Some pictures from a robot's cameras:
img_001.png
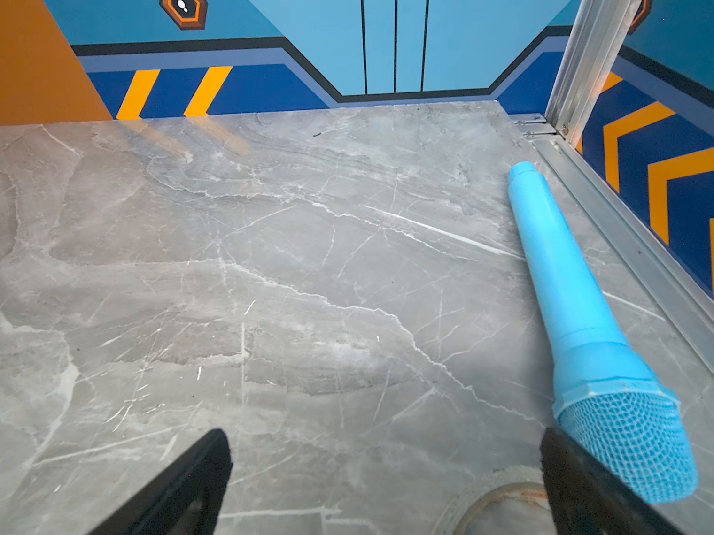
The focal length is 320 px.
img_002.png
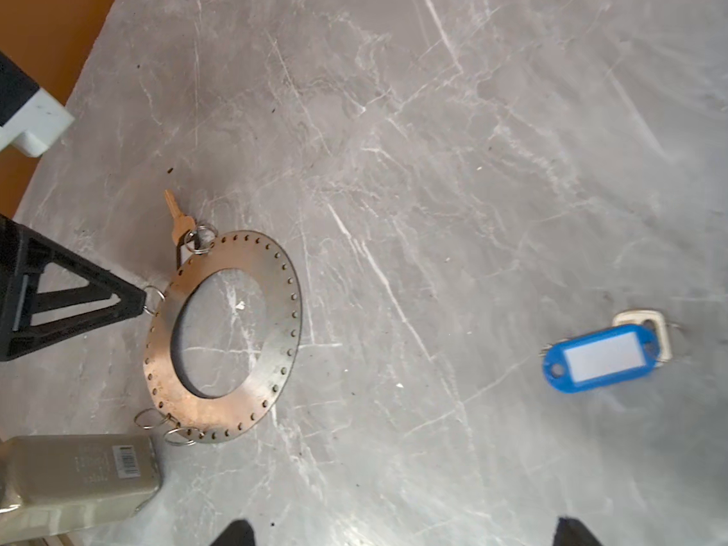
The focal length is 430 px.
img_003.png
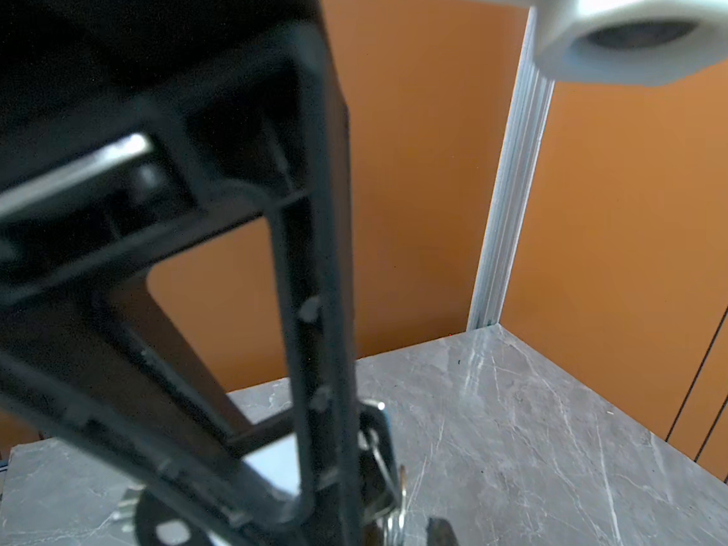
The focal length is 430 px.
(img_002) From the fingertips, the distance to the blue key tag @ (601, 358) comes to 13 centimetres.
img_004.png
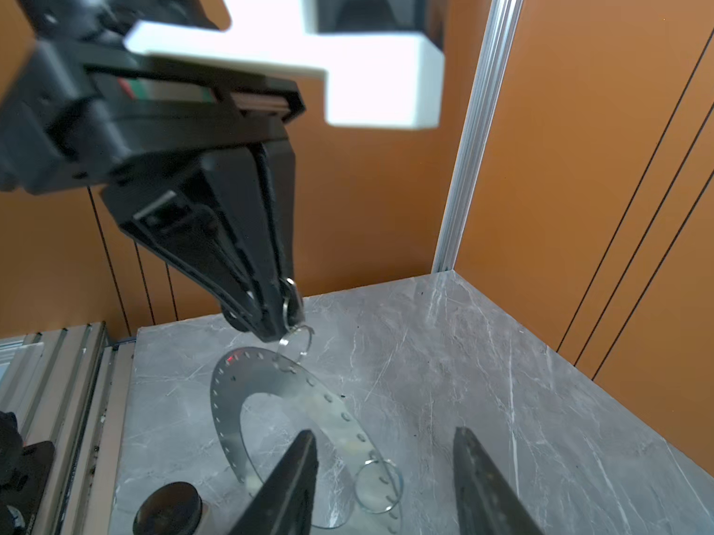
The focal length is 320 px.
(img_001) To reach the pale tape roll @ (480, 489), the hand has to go right.
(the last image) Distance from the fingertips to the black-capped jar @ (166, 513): 25 centimetres.
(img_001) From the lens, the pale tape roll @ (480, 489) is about 13 centimetres away.
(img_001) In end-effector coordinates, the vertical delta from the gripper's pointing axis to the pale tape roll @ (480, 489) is 5 centimetres down.
